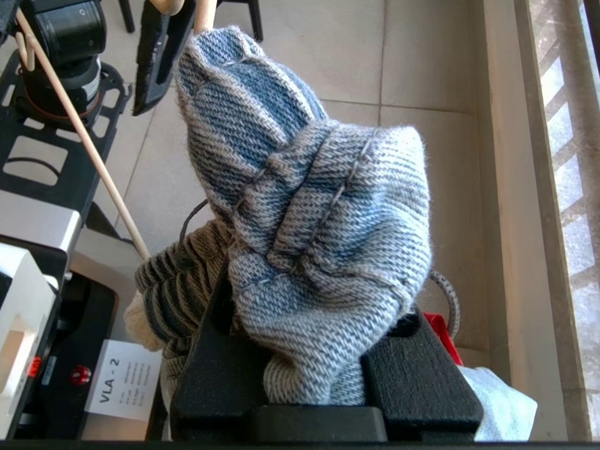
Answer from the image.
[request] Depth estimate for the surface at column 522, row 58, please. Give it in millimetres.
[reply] 838 millimetres
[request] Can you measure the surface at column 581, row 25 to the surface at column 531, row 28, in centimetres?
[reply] 8.8 centimetres
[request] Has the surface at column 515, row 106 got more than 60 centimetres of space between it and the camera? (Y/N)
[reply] Y
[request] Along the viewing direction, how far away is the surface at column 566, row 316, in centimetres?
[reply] 61.1 centimetres
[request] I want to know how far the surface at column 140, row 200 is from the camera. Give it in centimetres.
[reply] 98.2 centimetres
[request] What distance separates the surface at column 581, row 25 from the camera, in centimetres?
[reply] 80.5 centimetres
